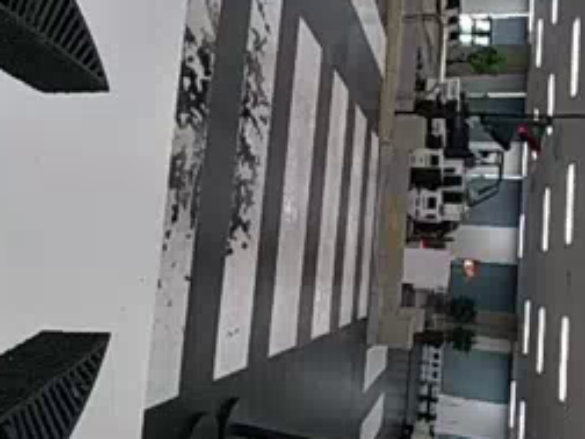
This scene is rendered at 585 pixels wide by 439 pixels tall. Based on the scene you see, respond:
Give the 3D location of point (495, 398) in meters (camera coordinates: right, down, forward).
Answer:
(5.536, 4.882, 13.894)

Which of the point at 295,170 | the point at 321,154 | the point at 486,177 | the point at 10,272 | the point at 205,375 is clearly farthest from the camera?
the point at 486,177

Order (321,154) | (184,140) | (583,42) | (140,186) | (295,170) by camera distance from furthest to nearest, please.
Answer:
1. (583,42)
2. (321,154)
3. (295,170)
4. (184,140)
5. (140,186)

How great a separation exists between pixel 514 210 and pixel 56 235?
50.121 ft

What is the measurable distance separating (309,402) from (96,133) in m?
4.003

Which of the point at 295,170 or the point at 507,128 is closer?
the point at 295,170

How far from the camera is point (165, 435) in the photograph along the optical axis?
82.91 inches

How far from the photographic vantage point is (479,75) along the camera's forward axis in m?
14.573

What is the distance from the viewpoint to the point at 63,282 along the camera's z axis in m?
0.498

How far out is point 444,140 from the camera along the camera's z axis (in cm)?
903.5

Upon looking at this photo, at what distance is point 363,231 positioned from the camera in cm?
588.0

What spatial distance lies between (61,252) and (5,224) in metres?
0.072

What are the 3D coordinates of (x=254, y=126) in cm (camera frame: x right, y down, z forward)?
(-21.2, -51.1, 276.3)

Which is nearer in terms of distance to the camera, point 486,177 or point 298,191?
point 298,191

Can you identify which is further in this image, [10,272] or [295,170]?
[295,170]

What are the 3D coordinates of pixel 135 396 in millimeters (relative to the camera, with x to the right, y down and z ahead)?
(-193, 217, 619)

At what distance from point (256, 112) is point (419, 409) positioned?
1328.2 centimetres

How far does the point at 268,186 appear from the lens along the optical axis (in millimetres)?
3018

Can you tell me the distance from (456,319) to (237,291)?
12.859 meters

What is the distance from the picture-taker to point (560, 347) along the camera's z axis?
802.0 centimetres

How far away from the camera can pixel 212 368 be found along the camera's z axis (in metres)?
2.465

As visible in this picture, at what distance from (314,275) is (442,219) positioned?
231.51 inches

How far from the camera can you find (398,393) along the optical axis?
10.199m
